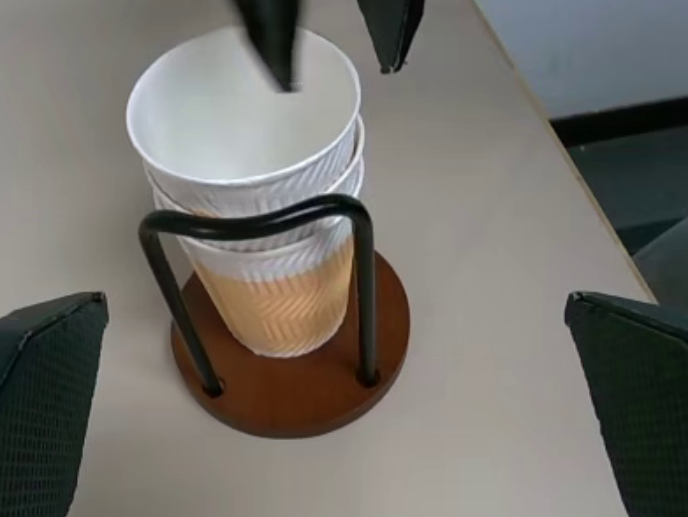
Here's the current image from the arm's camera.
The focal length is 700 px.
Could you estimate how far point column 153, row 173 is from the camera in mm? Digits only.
203

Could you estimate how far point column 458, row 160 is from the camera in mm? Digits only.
355

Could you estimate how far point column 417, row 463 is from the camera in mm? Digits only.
265

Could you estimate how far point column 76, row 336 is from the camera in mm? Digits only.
88

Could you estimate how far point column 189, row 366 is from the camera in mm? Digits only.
284

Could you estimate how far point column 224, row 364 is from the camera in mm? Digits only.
281

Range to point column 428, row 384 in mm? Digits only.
284

